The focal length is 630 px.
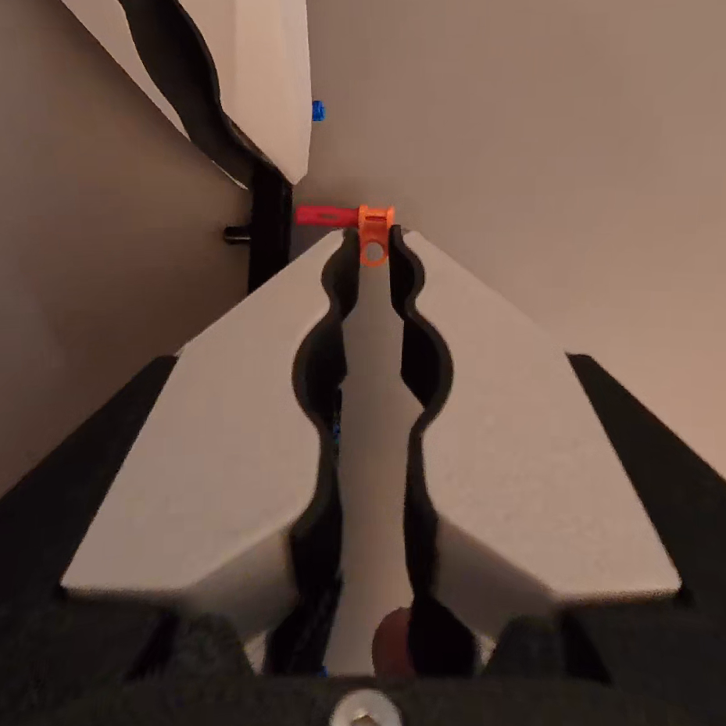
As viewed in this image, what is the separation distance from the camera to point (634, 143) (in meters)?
0.169

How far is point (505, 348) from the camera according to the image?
0.316 feet

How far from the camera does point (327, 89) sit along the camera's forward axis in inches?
6.39

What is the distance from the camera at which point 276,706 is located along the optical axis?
0.054 metres

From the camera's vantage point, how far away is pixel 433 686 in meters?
0.056
